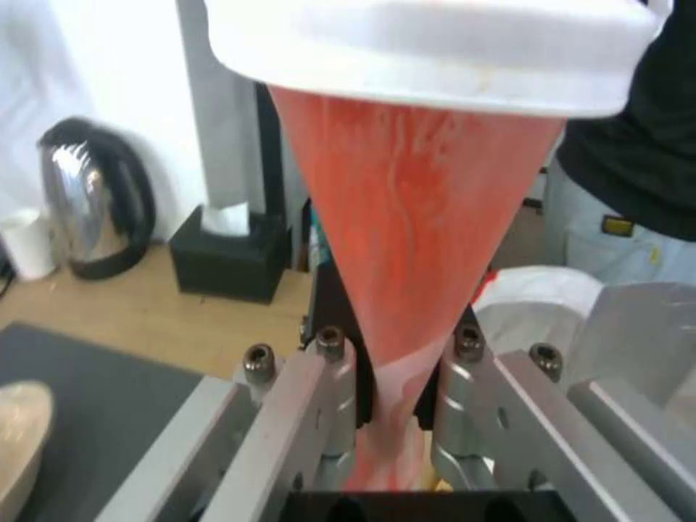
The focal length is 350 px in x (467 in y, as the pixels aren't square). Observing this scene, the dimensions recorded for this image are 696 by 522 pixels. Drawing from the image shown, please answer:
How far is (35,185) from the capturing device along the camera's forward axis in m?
0.891

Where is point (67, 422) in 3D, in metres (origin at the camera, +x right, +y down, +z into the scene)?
(-0.422, 0.187, 0.532)

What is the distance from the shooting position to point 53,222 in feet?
2.336

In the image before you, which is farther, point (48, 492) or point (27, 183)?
point (27, 183)

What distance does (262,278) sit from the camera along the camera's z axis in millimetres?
695

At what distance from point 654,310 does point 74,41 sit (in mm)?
969

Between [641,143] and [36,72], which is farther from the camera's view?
[36,72]

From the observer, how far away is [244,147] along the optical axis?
85.5 centimetres

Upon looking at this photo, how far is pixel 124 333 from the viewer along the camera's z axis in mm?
657

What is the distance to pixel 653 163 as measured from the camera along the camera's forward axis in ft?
2.154

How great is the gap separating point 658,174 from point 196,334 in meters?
0.910

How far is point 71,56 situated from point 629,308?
38.01 inches

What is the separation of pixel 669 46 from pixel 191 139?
877mm

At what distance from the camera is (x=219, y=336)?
2.175 ft

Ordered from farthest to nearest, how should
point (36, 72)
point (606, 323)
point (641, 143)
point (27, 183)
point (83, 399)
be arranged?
point (27, 183) > point (36, 72) > point (641, 143) > point (83, 399) > point (606, 323)

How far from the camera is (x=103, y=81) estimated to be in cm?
71.4

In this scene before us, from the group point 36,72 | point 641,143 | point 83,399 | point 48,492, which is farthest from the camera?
point 36,72

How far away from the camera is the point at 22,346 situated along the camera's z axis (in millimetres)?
625

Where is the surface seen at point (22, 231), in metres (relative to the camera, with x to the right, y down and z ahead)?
(-0.644, -0.040, 0.698)

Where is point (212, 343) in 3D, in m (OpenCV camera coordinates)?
(-0.246, 0.117, 0.651)

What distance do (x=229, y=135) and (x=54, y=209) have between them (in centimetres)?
35.9

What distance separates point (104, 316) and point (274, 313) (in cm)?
32.9

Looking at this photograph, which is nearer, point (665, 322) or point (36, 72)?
point (665, 322)
